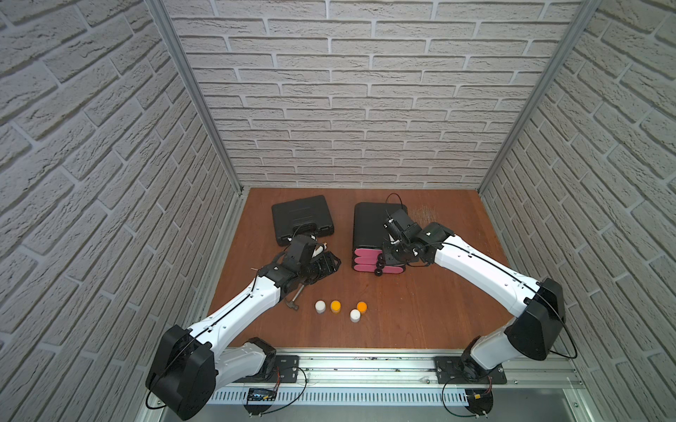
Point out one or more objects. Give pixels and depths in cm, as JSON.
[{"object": "orange paint can", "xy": [361, 306], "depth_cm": 85.6}, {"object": "black plastic tool case", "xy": [314, 212], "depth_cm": 107.6}, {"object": "right small connector board", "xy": [480, 400], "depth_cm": 72.5}, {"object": "yellow paint can", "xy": [335, 307], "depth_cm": 84.5}]
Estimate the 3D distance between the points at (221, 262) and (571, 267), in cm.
119.7
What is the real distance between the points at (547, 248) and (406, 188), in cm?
59.9
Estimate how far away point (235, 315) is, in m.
0.477
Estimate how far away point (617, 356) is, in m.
0.639
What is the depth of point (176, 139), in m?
0.813
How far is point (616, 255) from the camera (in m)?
0.636
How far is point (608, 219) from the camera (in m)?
0.654
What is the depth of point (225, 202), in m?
1.161
